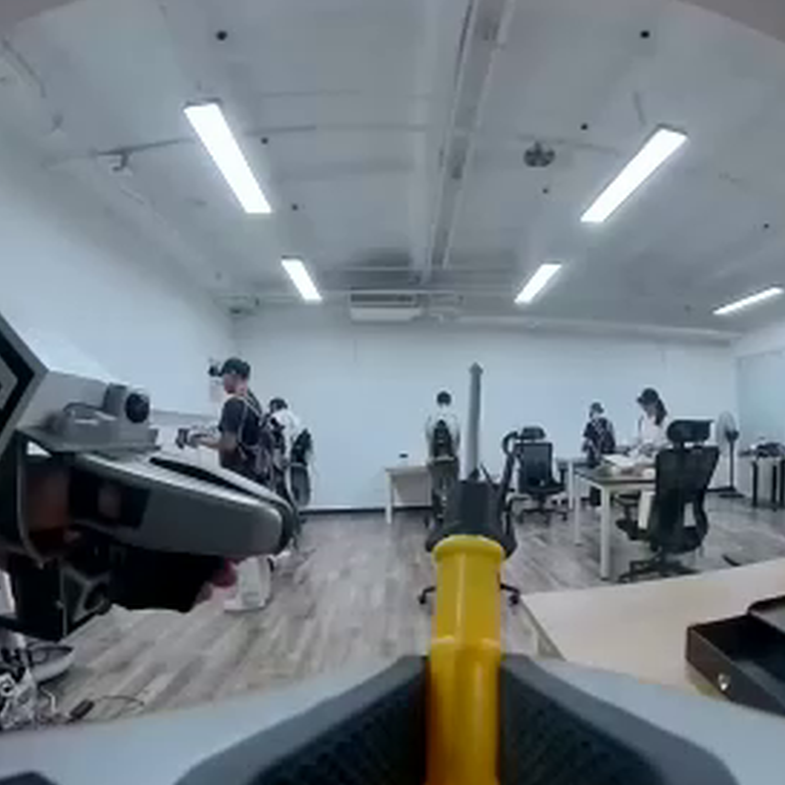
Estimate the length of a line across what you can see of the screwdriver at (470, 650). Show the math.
Actual span ~ 1.9 cm
Opposite edges: (429, 648), (501, 652)
Span in pixels = sqrt((501 - 429)**2 + (652 - 648)**2) = 72 px
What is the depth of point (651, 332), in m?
5.96
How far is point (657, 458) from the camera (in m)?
2.60
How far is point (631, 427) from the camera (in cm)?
580.8
